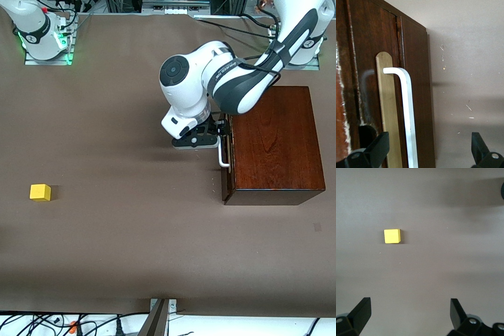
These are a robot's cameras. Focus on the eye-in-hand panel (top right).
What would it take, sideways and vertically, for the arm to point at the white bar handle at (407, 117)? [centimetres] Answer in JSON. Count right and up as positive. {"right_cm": -2.8, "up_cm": 1.9}
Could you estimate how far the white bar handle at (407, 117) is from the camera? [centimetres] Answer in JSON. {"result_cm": 17.1}
